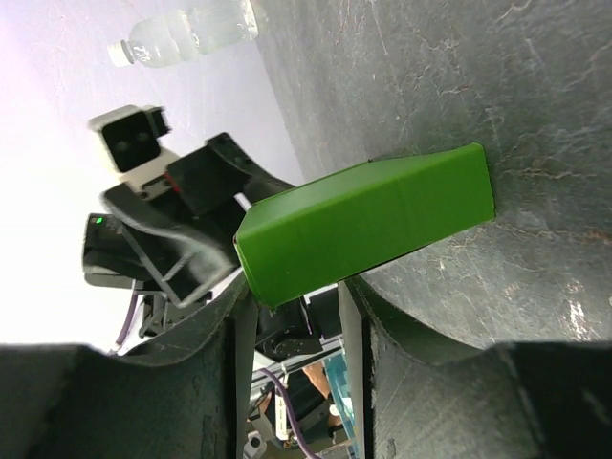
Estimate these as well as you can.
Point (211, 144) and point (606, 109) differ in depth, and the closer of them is point (606, 109).
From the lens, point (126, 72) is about 67 cm away.
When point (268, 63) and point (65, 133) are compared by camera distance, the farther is point (65, 133).
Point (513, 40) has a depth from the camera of 9 cm.
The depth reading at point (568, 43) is 7 cm.
